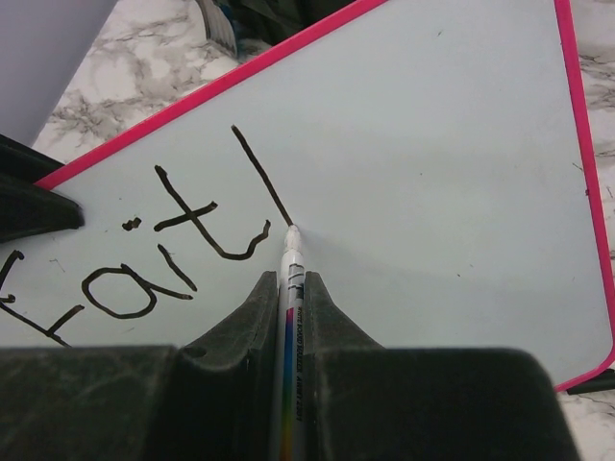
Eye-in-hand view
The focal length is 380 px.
* **closest between the surface at (420, 314) and the surface at (191, 150):** the surface at (191, 150)
* **the surface at (125, 238) distance to camera:** 0.183 m
* **the surface at (196, 266) observed depth:** 0.193 m
* **distant one of the surface at (518, 227), the surface at (89, 72):** the surface at (89, 72)
* **camera range to the surface at (103, 275):** 0.190 m
* **direct distance the surface at (518, 227)–the surface at (125, 238):** 0.202 m
* **straight-line distance the surface at (89, 72) to the surface at (420, 314):** 0.612 m
* **the surface at (191, 150) to the surface at (103, 275) dist:** 0.081 m
